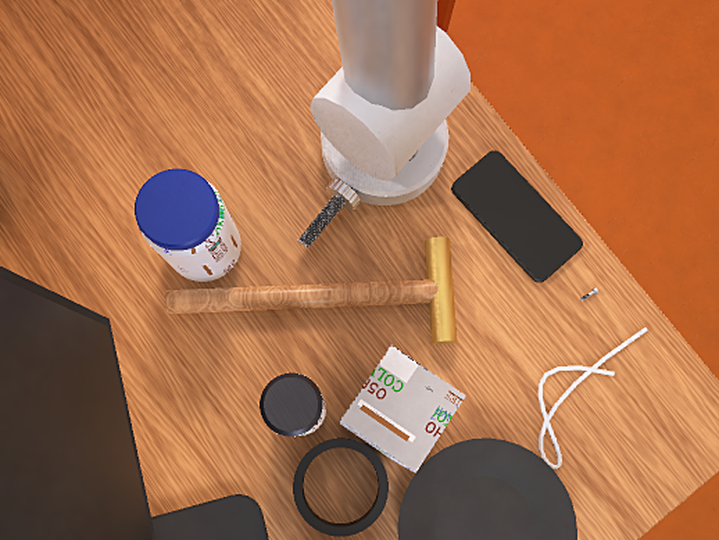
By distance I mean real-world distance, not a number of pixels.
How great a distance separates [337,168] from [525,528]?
41.6cm

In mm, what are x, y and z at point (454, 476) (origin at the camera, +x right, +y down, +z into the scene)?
(96, 210, 647)

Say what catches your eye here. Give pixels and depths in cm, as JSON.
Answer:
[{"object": "hammer", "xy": [340, 294], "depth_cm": 67.2}, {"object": "phone", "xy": [517, 215], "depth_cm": 71.6}, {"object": "box", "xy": [401, 408], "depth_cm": 47.0}, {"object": "plate", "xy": [487, 532], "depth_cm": 63.8}]

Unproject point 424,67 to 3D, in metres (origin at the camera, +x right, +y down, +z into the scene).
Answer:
(0.052, -0.164, 0.547)

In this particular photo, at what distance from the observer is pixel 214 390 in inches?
26.34

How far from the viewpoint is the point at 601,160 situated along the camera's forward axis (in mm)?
1614

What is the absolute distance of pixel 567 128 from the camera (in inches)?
64.25

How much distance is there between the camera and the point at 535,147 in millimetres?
1617

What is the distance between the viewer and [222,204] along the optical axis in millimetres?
604

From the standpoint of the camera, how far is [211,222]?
0.580m

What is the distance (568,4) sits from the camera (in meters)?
1.714

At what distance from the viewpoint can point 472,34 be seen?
66.38 inches
